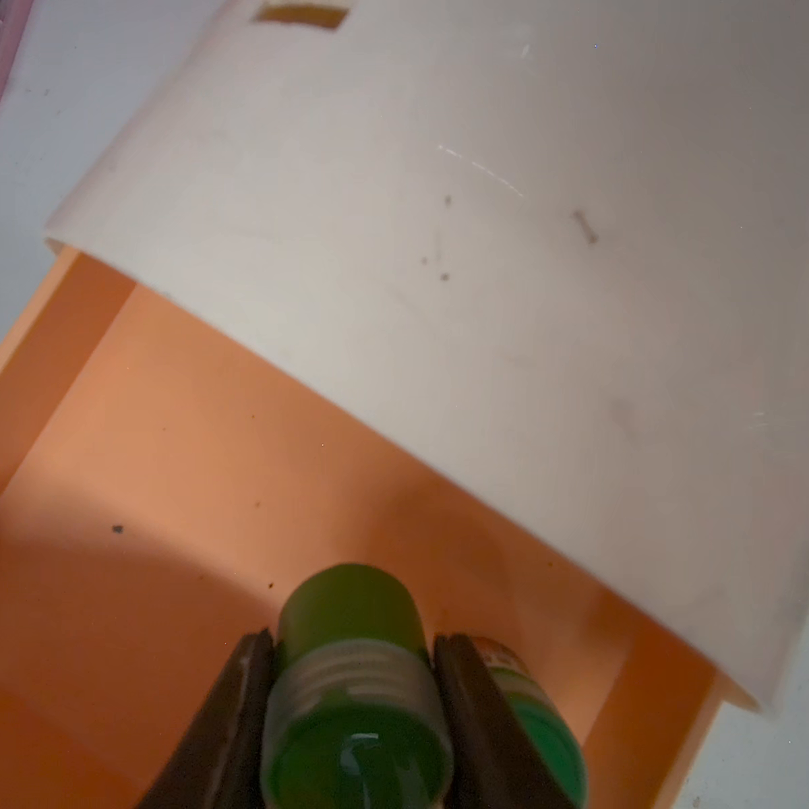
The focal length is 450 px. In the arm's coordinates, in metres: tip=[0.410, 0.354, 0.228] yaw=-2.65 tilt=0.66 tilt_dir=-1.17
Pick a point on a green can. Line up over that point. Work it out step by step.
Green can: pixel (379, 712)
Going straight down, the gripper lands at: (366, 661)
Gap right in the image ≈ -0.001 m
Gap up in the image ≈ 0.004 m
Image right, in the arm's axes = (cos(yaw), sin(yaw)) = (cos(-2.65), sin(-2.65)) = (-0.882, -0.472)
Image up, in the arm's axes = (-sin(yaw), cos(yaw)) = (0.472, -0.882)
Move = gap right × image right + gap up × image up = -0.001 × (-0.882, -0.472) + 0.004 × (0.472, -0.882) = (0.003, -0.003) m
Goal = tip + move = (0.410, 0.354) + (0.003, -0.003) = (0.413, 0.351) m
Distance to move = √(0.003² + (-0.003)²) = 0.004 m
Lined up already (within 0.02 m)? 0.004 < 0.02, so yes
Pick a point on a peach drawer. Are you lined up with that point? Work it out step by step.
Peach drawer: pixel (140, 481)
Going straight down, the gripper lands at: (366, 661)
Gap right in the image ≈ -0.065 m
Gap up in the image ≈ 0.036 m
Image right, in the arm's axes = (cos(yaw), sin(yaw)) = (cos(-2.65), sin(-2.65)) = (-0.882, -0.472)
Image up, in the arm's axes = (-sin(yaw), cos(yaw)) = (0.472, -0.882)
Move = gap right × image right + gap up × image up = -0.065 × (-0.882, -0.472) + 0.036 × (0.472, -0.882) = (0.074, -0.001) m
Goal = tip + move = (0.410, 0.354) + (0.074, -0.001) = (0.484, 0.353) m
Distance to move = √(0.074² + (-0.001)²) = 0.074 m
Lined up (within 0.02 m)? 0.074 ≥ 0.02, so no
